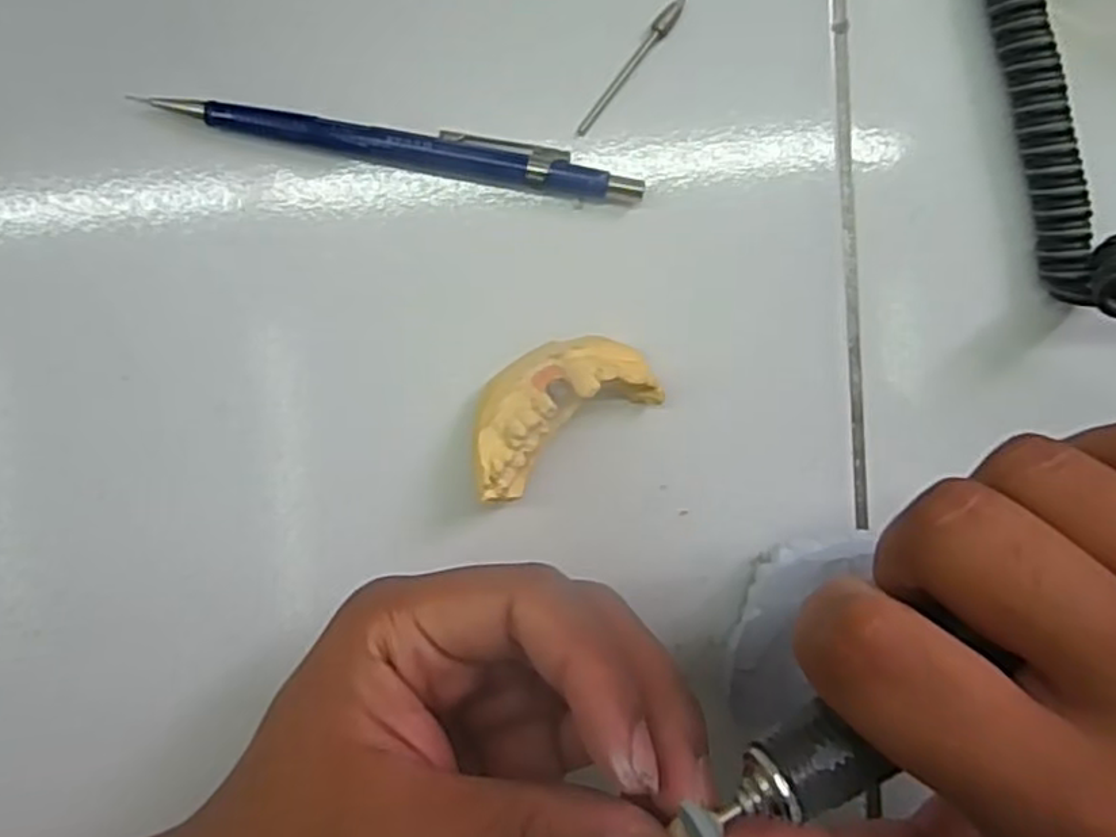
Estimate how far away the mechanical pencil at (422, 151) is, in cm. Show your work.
Opposite edges: (139, 99), (644, 183)
Actual span across the view ≈ 14.2 cm
Span in pixels = √((644 − 139)² + (183 − 99)²) = 512 px
Focal length ≈ 830 px
Depth = focal length × actual span / span in pixels = 830 × 14.2 / 512 = 23.0 cm
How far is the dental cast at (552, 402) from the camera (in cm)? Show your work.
Opposite edges: (476, 486), (652, 369)
Actual span across the view ≈ 5.9 cm
Span in pixels = √((652 − 476)² + (486 − 369)²) = 211 px
Depth = focal length × actual span / span in pixels = 830 × 5.9 / 211 = 23.2 cm
